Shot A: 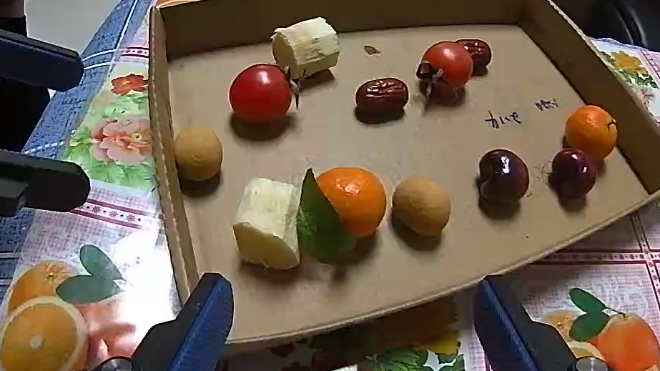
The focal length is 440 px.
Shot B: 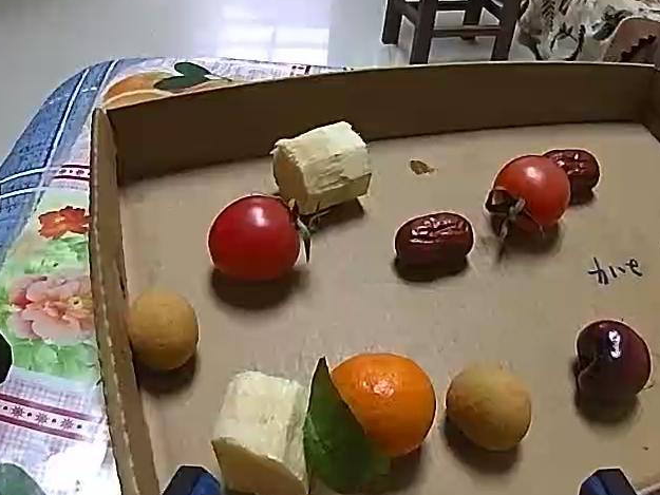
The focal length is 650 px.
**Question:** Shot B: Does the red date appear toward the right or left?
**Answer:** right

